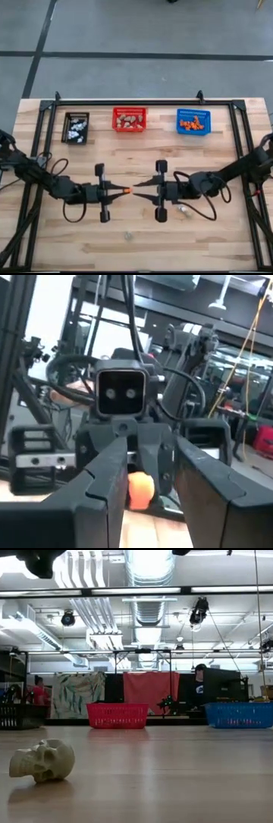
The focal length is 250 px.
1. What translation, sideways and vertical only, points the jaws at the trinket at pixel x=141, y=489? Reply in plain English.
6 mm left and 26 mm down, then it's aligned.
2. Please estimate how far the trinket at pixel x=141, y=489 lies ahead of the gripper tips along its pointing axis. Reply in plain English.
8 mm.
